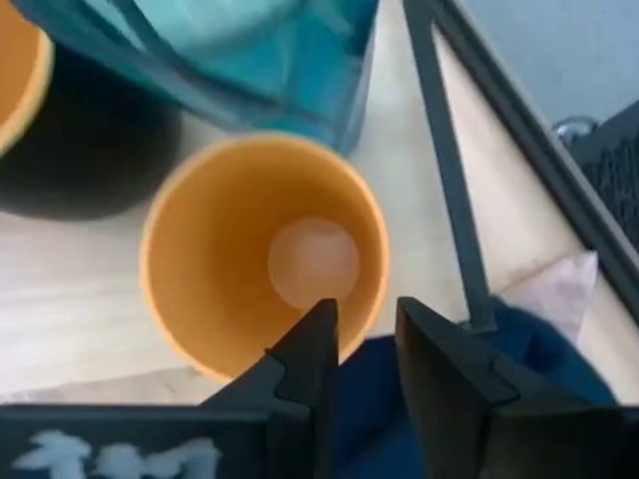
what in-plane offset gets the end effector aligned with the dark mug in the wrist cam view 4.4 inches to the left and 1.5 inches up
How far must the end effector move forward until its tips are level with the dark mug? approximately 2.1 inches
